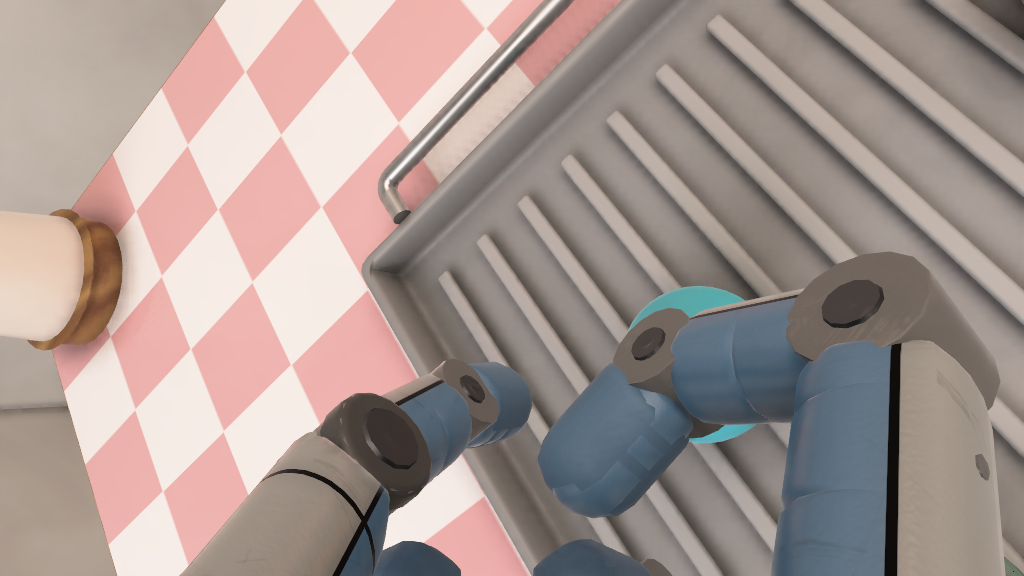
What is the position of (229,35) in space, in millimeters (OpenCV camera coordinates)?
(-314, -281, 672)

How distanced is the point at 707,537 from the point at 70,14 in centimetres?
128.6

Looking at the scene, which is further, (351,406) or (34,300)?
(34,300)

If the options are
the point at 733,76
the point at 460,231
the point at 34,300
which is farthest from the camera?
the point at 34,300

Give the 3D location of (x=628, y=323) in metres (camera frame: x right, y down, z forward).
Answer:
(0.080, 0.024, 0.417)

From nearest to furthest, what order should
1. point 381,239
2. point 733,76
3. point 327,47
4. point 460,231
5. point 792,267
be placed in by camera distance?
1. point 792,267
2. point 733,76
3. point 460,231
4. point 381,239
5. point 327,47

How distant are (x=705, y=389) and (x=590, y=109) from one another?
1.322 ft

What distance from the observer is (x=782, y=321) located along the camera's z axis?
6.8cm

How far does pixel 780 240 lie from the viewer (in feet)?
1.238

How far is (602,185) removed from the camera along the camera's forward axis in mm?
438

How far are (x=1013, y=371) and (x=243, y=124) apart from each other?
26.53 inches

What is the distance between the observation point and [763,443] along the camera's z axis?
1.209ft

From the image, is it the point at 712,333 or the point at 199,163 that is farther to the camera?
the point at 199,163

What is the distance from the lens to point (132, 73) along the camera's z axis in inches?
46.96

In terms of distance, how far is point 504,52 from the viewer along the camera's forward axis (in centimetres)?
43.8

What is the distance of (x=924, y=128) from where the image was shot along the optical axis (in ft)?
1.142

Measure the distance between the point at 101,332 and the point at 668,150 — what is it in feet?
2.252

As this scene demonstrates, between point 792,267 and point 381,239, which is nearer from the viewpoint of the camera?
point 792,267

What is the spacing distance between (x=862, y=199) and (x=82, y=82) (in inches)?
52.93

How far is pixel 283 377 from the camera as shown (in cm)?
57.1

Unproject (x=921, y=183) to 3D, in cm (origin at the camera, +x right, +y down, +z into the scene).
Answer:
(23.4, -6.0, 34.6)

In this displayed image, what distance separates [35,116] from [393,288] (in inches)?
43.48

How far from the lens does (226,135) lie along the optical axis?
25.76 inches
